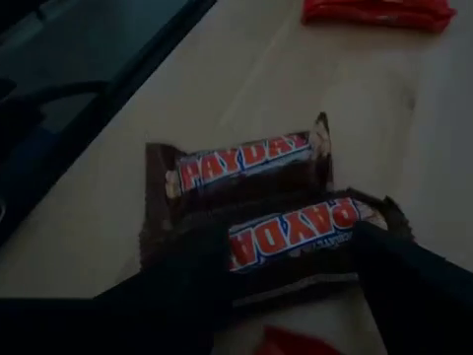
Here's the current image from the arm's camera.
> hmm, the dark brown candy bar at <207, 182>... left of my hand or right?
left
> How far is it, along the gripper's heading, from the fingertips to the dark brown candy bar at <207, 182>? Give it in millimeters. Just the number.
21
